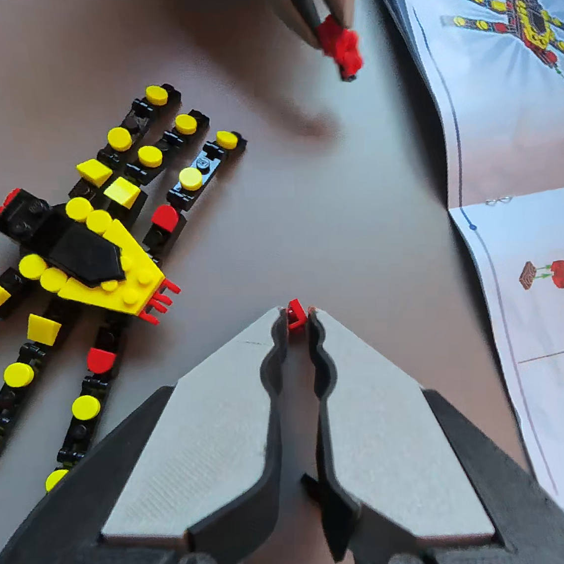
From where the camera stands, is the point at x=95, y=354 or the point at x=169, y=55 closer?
The point at x=95, y=354.
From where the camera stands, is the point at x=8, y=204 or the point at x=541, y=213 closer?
The point at x=8, y=204.
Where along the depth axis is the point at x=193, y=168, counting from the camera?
15.4 centimetres.
